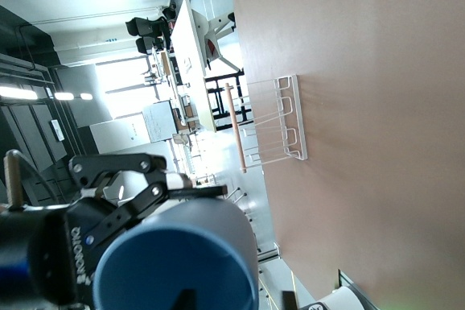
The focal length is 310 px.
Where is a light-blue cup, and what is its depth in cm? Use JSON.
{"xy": [197, 245], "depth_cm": 22.1}
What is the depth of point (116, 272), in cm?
16.2
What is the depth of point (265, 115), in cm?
102.1
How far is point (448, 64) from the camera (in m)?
0.41
